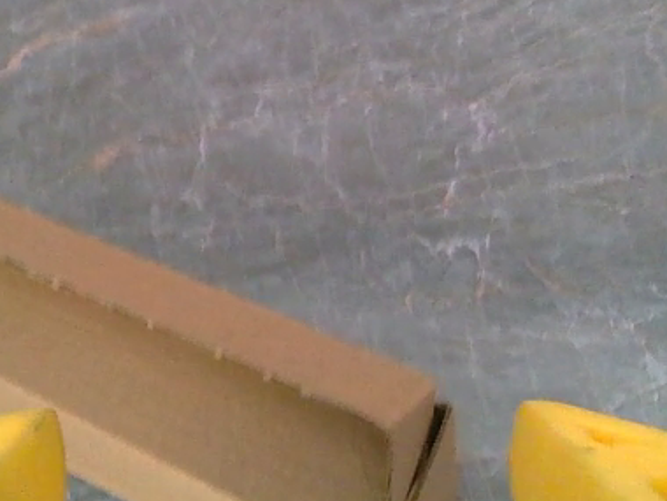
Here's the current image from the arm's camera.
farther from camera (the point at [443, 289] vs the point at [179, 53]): the point at [179, 53]
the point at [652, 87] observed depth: 33 cm
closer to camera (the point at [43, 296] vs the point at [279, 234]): the point at [43, 296]
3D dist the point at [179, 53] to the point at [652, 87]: 26 cm
